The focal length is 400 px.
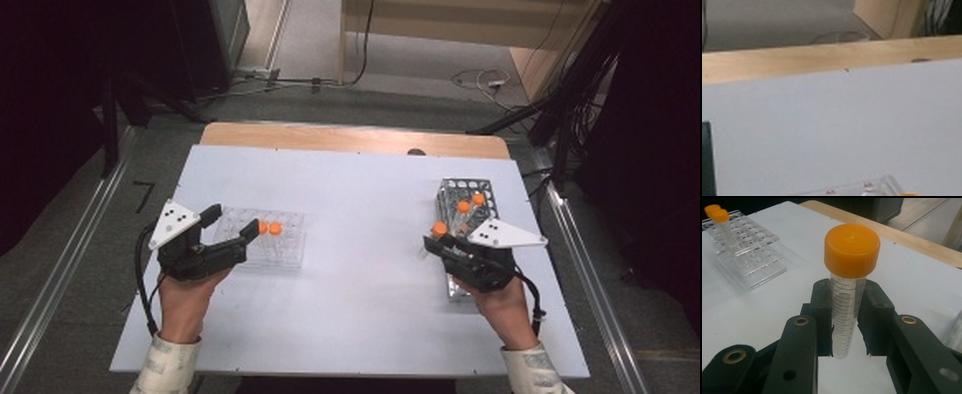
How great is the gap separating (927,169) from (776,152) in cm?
13.9

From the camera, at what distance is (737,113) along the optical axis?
15.23 inches

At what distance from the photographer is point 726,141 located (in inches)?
13.80

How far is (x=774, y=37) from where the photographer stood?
2.027 meters

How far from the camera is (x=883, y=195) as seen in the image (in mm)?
233

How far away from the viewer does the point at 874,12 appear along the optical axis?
88.13 inches

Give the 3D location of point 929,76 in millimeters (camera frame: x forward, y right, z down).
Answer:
(518, 123, -26)

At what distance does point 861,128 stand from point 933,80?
0.507 ft

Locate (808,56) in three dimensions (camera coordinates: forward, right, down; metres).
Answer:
(0.548, -0.033, -0.055)

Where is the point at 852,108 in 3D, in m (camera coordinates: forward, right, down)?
(0.430, 0.021, 0.012)

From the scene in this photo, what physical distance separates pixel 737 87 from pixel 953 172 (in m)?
0.233

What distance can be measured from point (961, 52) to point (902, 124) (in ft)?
0.907

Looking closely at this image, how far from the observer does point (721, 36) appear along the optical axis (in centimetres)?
194.1

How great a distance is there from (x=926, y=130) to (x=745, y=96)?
7.48 inches

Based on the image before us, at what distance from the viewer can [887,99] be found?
456mm

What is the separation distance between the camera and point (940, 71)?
536 millimetres

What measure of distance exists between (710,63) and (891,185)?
0.326 m

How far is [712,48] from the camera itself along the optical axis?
1827mm

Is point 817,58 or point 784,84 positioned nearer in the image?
point 784,84
